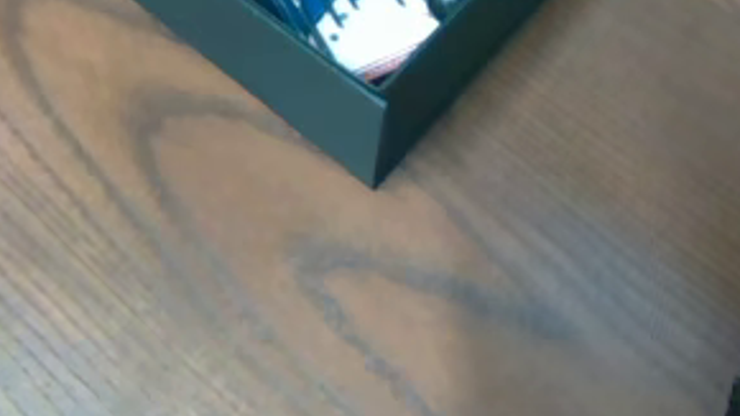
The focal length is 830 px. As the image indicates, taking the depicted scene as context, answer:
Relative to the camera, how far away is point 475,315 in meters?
0.334

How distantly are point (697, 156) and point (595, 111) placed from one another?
1.85 inches

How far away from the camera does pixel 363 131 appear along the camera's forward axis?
1.006ft

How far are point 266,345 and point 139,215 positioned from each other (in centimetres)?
7.6

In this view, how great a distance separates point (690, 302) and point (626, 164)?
0.204ft

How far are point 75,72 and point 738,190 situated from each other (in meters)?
0.293

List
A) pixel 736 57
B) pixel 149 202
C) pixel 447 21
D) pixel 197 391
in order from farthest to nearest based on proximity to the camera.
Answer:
pixel 736 57 → pixel 149 202 → pixel 197 391 → pixel 447 21

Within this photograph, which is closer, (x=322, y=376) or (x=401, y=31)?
(x=322, y=376)

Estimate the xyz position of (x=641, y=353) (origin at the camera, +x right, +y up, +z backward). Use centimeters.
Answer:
(10.5, -5.6, -33.4)

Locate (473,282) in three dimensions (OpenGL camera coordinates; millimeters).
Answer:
(41, -29, -339)

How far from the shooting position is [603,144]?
366 millimetres

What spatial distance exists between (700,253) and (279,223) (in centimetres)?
17.3

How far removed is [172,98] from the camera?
1.173 ft

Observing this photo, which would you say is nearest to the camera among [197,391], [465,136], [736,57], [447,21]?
[447,21]

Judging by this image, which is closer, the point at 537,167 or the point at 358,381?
the point at 358,381

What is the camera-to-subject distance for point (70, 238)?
1.089ft

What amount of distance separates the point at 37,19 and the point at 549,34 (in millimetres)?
237

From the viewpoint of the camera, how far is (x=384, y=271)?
0.338m

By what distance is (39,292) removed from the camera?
0.324 meters

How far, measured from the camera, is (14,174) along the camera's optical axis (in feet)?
1.113

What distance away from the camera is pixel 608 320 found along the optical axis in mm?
338

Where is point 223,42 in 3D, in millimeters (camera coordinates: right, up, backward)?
(-60, 68, -331)

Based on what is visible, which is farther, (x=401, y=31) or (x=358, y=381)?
(x=401, y=31)
